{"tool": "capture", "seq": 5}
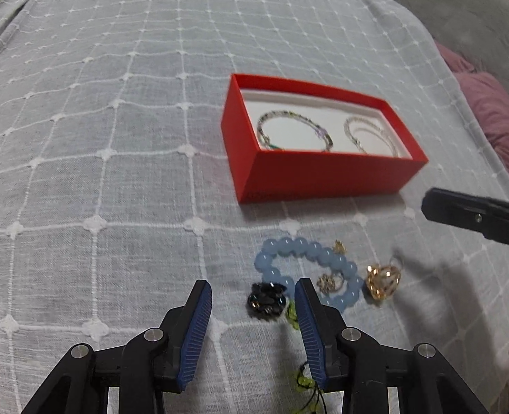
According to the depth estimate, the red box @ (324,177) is 18.7 centimeters from the camera.
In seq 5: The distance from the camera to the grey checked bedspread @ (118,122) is 20.8 centimeters.
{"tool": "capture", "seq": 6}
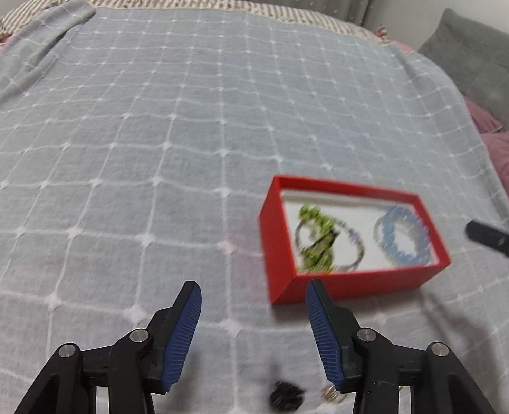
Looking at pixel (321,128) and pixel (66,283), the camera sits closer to pixel (66,283).
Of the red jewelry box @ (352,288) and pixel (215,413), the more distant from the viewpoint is the red jewelry box @ (352,288).
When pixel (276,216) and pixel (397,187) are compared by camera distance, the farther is pixel (397,187).
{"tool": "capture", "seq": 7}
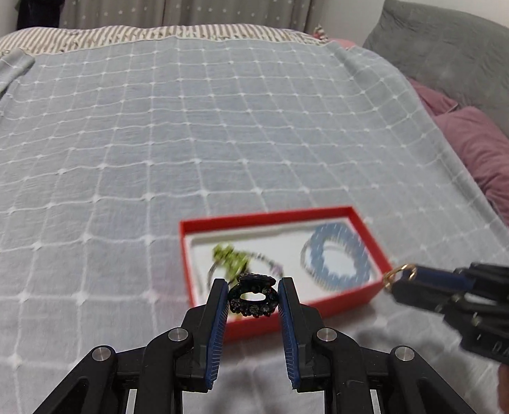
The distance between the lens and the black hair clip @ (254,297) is 11.8 centimeters.
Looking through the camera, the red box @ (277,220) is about 23.6 centimeters away.
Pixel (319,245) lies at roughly 23.3 centimeters from the camera.
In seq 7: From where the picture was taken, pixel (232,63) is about 62.6 centimeters away.
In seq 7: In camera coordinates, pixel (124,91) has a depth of 52.4 centimeters.
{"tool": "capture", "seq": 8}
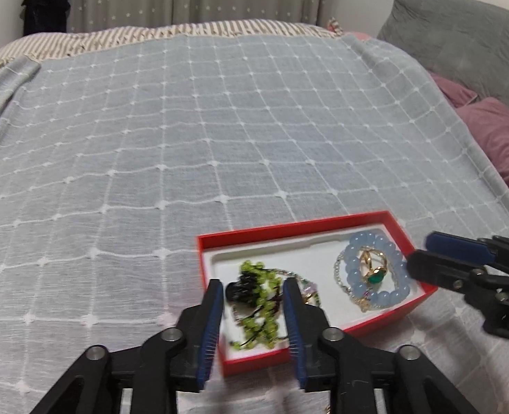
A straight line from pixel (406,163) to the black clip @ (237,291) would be 41.0 centimeters long.
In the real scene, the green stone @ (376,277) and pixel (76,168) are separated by 40.9 centimeters, point to point.
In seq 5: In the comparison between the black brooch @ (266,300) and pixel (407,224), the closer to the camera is the black brooch @ (266,300).
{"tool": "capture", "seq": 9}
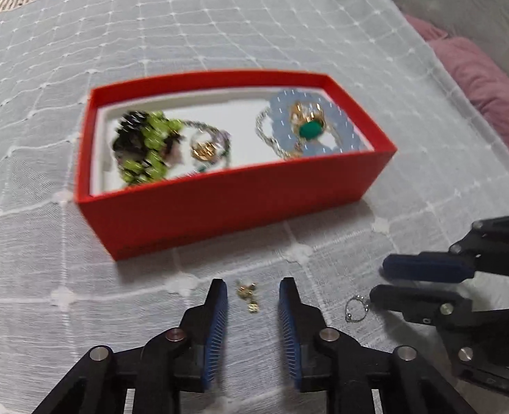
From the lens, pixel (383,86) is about 34.3 centimeters away.
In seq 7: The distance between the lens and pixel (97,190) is 28.8 centimeters.
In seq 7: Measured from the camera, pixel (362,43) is 132.5 centimeters away.
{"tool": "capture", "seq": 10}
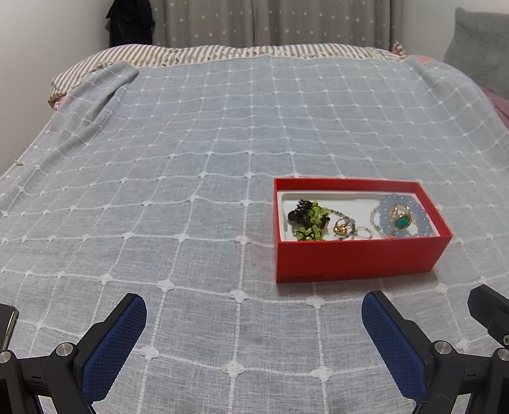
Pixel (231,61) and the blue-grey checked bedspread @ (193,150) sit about 51.4 centimeters from each other.
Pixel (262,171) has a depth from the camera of 39.1 centimeters.
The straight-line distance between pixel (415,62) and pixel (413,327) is 94.6 centimeters.
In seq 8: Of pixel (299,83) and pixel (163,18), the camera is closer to pixel (299,83).
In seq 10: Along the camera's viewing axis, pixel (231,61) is 78.3 centimeters out.
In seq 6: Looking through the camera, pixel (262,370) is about 15.7 centimeters away.
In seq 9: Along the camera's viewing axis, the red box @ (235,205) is 12.7 centimeters out.
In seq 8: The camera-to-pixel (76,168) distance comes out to 31.5 centimeters.
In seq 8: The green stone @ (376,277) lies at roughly 18.1 centimeters from the camera.
